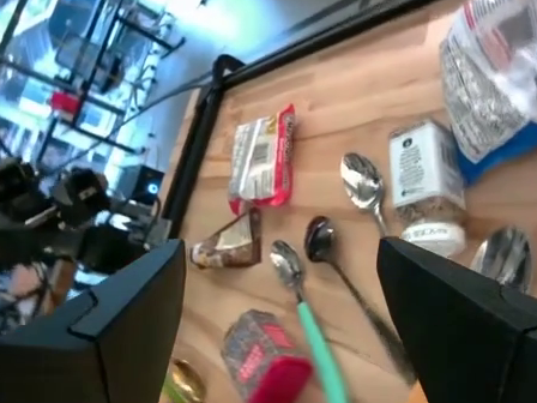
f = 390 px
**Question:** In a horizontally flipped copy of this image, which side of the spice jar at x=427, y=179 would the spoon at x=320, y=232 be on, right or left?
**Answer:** right

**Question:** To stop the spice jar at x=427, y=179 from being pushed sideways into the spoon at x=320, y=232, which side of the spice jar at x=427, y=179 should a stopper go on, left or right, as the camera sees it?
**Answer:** left

